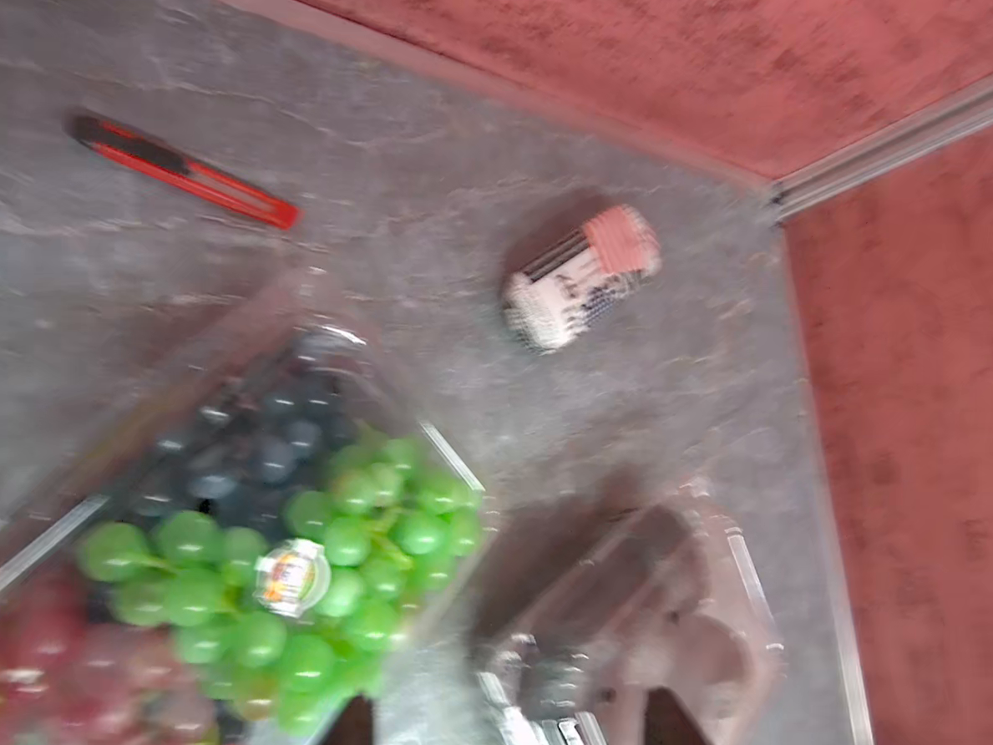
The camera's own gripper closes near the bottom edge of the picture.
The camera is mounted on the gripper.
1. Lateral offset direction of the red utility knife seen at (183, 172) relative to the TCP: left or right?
left
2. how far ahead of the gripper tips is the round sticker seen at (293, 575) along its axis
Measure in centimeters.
9.3
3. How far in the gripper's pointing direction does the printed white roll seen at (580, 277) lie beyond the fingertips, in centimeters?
32.8
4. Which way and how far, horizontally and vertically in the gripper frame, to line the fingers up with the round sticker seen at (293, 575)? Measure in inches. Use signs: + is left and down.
(3.1, 2.2)
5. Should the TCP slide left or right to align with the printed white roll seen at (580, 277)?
right
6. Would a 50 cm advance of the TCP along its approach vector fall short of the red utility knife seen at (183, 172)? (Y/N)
N
